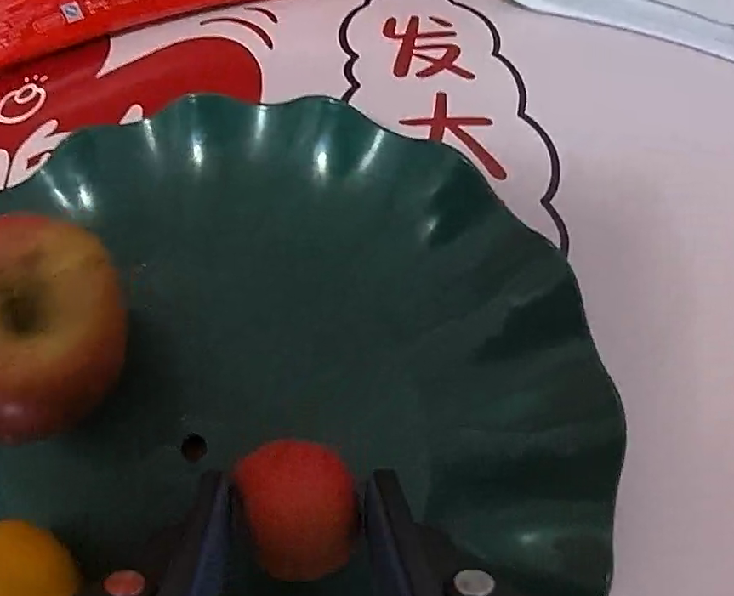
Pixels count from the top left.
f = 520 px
What distance is the small red fruit at x=294, y=507 from the camera at? Reply in plain English. Answer: The camera is 10.8 centimeters from the small red fruit at x=294, y=507.
What distance is the spot at pixel x=516, y=353 from the camera at? Reply in plain English. Answer: The camera is 14.0 centimeters from the spot at pixel x=516, y=353.
What distance is the spot at pixel x=629, y=382 from the camera at? Reply in plain English. Answer: The camera is 15.9 centimeters from the spot at pixel x=629, y=382.
